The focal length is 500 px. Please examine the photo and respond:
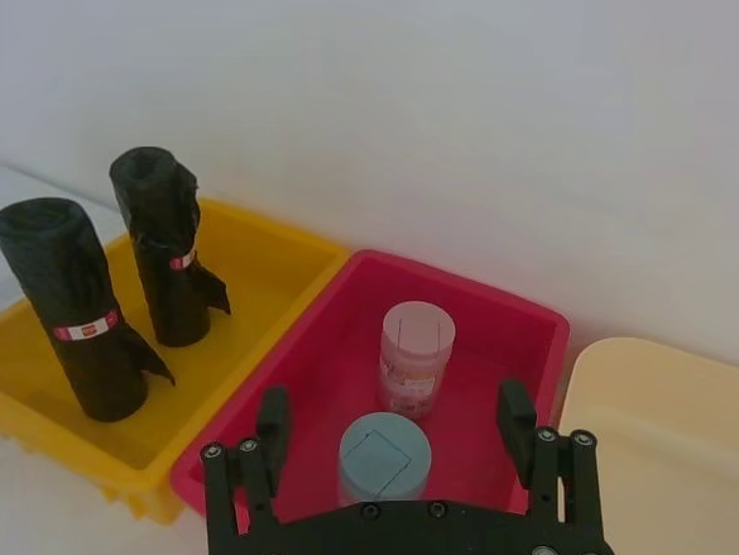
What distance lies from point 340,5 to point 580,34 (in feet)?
0.51

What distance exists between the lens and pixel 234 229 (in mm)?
460

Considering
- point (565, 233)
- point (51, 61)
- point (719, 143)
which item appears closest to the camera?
point (719, 143)

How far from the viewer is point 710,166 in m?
0.29

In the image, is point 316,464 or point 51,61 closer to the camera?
point 316,464

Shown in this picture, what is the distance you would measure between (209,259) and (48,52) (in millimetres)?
248

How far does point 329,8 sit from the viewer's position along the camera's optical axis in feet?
1.11

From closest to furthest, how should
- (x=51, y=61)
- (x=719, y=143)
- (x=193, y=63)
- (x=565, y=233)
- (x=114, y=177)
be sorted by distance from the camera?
(x=719, y=143) → (x=114, y=177) → (x=565, y=233) → (x=193, y=63) → (x=51, y=61)

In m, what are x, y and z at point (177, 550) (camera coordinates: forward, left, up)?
(0.300, 0.118, -0.168)

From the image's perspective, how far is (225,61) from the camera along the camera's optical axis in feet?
1.31

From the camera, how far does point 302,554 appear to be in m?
0.10

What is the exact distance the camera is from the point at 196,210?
13.79 inches

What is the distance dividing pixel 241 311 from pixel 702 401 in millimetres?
375

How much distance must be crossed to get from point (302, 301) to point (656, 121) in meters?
0.26

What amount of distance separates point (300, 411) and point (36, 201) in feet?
0.72

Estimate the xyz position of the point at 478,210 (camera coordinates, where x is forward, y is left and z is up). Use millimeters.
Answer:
(374, -82, 50)

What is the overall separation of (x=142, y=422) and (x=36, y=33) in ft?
1.26

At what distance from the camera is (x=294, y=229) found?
44.4cm

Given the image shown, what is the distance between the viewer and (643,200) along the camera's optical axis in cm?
31.7

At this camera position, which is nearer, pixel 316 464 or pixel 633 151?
pixel 633 151

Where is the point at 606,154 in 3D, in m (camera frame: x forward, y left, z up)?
(0.312, -0.150, 0.077)

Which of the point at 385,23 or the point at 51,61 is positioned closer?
the point at 385,23

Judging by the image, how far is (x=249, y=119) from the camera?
1.378ft
